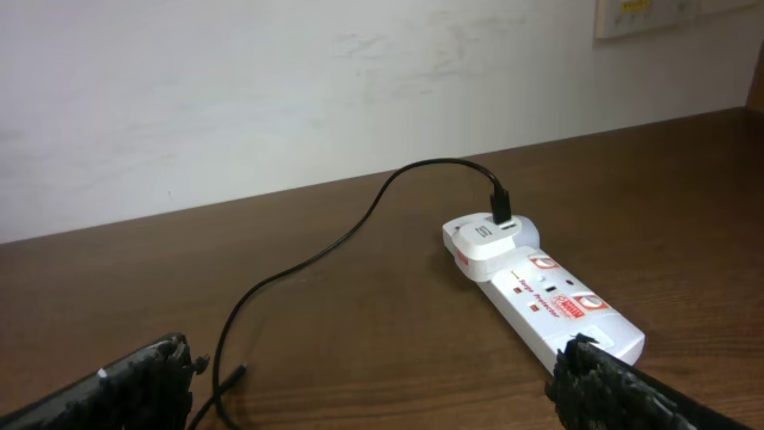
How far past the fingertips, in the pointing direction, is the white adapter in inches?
6.3
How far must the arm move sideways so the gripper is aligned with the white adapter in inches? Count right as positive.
5.0
